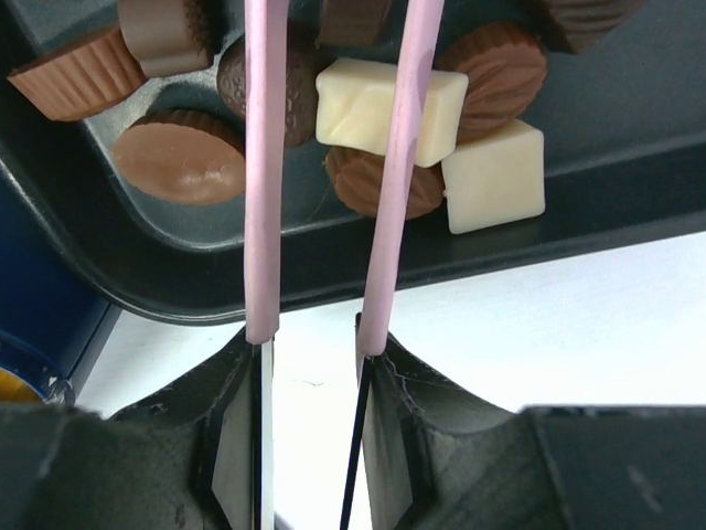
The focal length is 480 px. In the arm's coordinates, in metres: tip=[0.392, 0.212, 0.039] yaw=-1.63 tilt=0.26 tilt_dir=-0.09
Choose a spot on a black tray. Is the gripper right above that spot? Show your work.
Black tray: at (660, 109)
Where the gripper would land: (313, 306)
Offset right in the image ≈ 0.101 m
Offset up in the image ≈ 0.057 m
Image right, in the arm's axes = (cos(yaw), sin(yaw)) = (cos(-1.63), sin(-1.63)) = (-0.059, -0.998)
Image up, in the arm's axes = (-sin(yaw), cos(yaw)) = (0.998, -0.059)
Move = offset right · image right + offset up · image up = 0.101 · (-0.059, -0.998) + 0.057 · (0.998, -0.059) = (0.051, -0.104) m
Target = tip + move = (0.392, 0.212) + (0.051, -0.104) = (0.443, 0.108) m
Distance to move = √(0.051² + (-0.104)²) = 0.116 m
Lined up (within 0.02 m)? 0.116 ≥ 0.02, so no
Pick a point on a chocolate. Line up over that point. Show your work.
Chocolate: at (179, 160)
Where the gripper would land: (313, 306)
Offset right in the image ≈ -0.037 m
Offset up in the image ≈ 0.048 m
Image right, in the arm's axes = (cos(yaw), sin(yaw)) = (cos(-1.63), sin(-1.63)) = (-0.059, -0.998)
Image up, in the arm's axes = (-sin(yaw), cos(yaw)) = (0.998, -0.059)
Move = offset right · image right + offset up · image up = -0.037 · (-0.059, -0.998) + 0.048 · (0.998, -0.059) = (0.050, 0.034) m
Target = tip + move = (0.392, 0.212) + (0.050, 0.034) = (0.442, 0.246) m
Distance to move = √(0.050² + 0.034²) = 0.060 m
Lined up before the move (within 0.02 m)? 0.060 ≥ 0.02, so no
